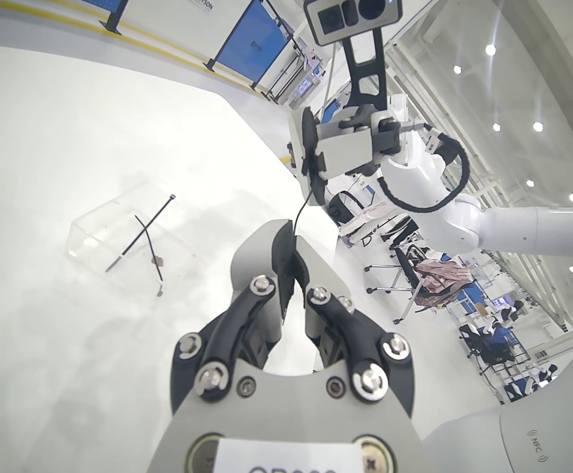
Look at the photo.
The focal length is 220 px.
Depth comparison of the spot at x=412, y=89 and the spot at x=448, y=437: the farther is the spot at x=412, y=89.
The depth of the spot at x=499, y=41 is two hundred fifty-nine centimetres.
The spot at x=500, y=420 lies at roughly twenty-six centimetres from the camera.
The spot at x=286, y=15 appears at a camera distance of three hundred forty-one centimetres.
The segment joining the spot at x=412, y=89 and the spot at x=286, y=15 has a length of two hundred seventy centimetres.
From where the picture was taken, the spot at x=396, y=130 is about fourteen centimetres away.
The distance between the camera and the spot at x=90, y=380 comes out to fourteen centimetres.
